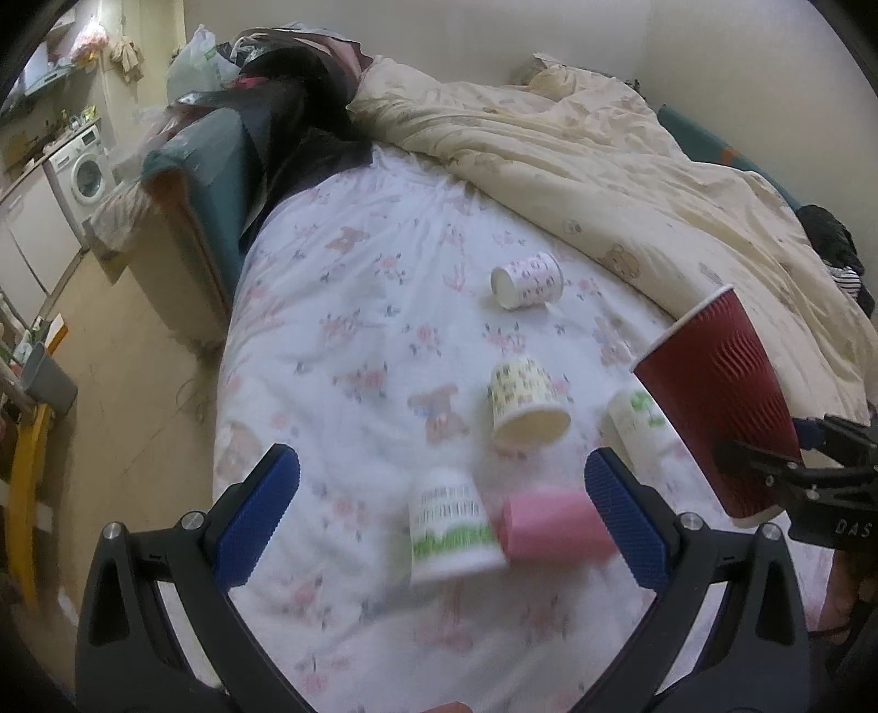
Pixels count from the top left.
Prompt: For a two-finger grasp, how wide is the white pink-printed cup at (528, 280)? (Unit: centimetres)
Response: Something like 5.6 cm.

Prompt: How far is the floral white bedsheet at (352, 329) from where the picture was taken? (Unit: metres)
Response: I'd say 0.358 m.

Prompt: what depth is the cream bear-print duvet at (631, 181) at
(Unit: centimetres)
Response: I'd estimate 56.9 cm.

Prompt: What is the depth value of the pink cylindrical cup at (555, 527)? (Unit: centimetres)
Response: I'd say 21.3 cm.

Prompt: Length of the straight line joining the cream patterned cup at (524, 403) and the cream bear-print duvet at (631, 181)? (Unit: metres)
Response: Somewhere around 0.612 m.

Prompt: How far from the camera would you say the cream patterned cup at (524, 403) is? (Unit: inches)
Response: Roughly 10.3 in.

